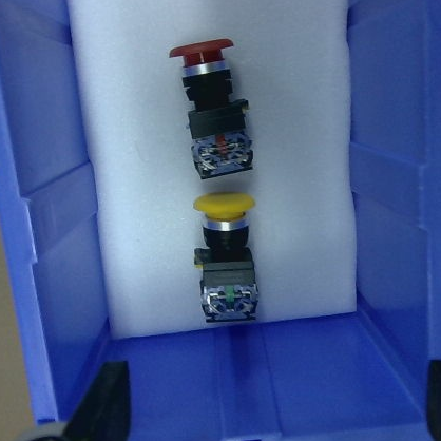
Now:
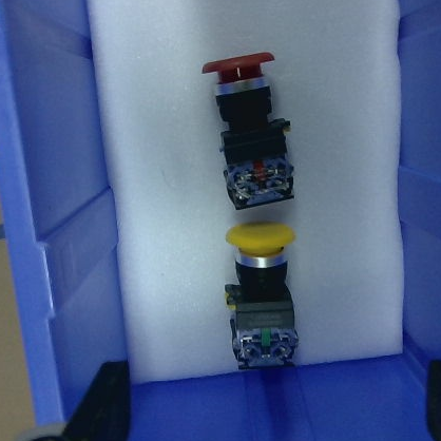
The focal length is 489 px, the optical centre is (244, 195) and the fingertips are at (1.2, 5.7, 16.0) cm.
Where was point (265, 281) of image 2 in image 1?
[228, 243]
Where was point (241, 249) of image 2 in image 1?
[206, 215]
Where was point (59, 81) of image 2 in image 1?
[40, 63]
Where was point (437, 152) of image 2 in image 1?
[376, 127]
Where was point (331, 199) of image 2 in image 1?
[289, 172]
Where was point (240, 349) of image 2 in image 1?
[207, 305]
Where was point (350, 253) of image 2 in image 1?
[307, 221]
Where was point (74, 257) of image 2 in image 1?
[55, 215]
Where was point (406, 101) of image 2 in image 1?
[355, 83]
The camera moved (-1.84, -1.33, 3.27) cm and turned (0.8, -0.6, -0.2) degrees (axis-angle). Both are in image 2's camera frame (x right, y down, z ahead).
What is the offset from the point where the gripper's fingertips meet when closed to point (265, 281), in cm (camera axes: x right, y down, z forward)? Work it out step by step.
Same point in image 1: (228, 243)
Lens distortion: small
Without the rotation = (228, 243) rotated by (-0.8, 0.6, 0.2) degrees = (233, 250)
Parallax in x = 233 − 265 = -32 px
Pixels from centre = 233 − 244 = -11 px
Depth = (focal length × move right − pixels from centre × move ahead) / parallax = (489 × (-1.84) − (-11) × 3.27) / (-32) = (-899.76 − (-35.97)) / (-32) = -863.79 / (-32) = 27.0 cm
Right of the camera = (x − centre x) × depth / focal length = (265 − 244) × 27.0 / 489 = 1.2 cm
Down from the camera = (y − centre y) × depth / focal length = (281 − 195) × 27.0 / 489 = 4.7 cm
Offset = (right, down, depth) − fingertips = (1.2, 4.7, 27.0) − (1.2, 5.7, 16.0) = (0.0, -1.0, 11.0) cm
Would the fingertips close on that exact spot? no
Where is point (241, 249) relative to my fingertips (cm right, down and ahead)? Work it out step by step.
Same point in image 1: (206, 215)
Lens distortion: small
Without the rotation = (206, 215) rotated by (-0.8, 0.6, 0.2) degrees = (211, 222)
Parallax in x = 211 − 241 = -30 px
Pixels from centre = 211 − 244 = -33 px
Depth = (focal length × move right − pixels from centre × move ahead) / parallax = (489 × (-1.84) − (-33) × 3.27) / (-30) = (-899.76 − (-107.91)) / (-30) = -791.85 / (-30) = 26.4 cm
Right of the camera = (x − centre x) × depth / focal length = (241 − 244) × 26.4 / 489 = -0.2 cm
Down from the camera = (y − centre y) × depth / focal length = (249 − 195) × 26.4 / 489 = 2.9 cm
Offset = (right, down, depth) − fingertips = (-0.2, 2.9, 26.4) − (1.2, 5.7, 16.0) = (-1.4, -2.8, 10.4) cm
Would the fingertips close on that exact spot? no
